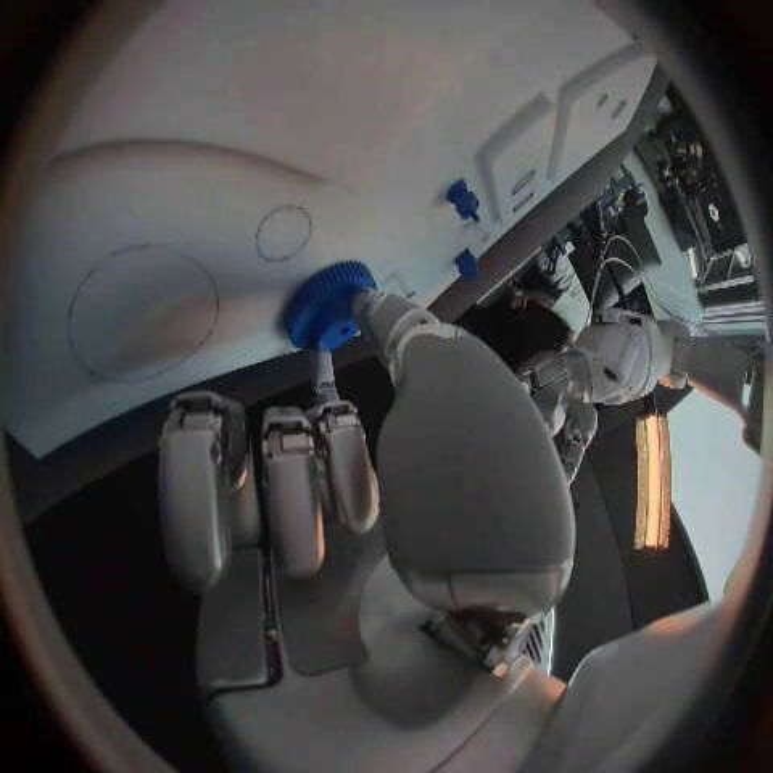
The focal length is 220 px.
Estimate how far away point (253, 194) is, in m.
0.05
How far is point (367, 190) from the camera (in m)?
0.08
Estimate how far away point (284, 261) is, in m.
0.08
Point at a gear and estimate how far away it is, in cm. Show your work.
Pixel: (329, 308)
Endpoints: (289, 337), (373, 277)
Size in pixels = √((373 − 289)² + (337 − 277)²) = 103 px
Actual size ≈ 5.7 cm
Depth = focal length × actual size / size in pixels = 220 × 5.7 / 103 = 12.2 cm
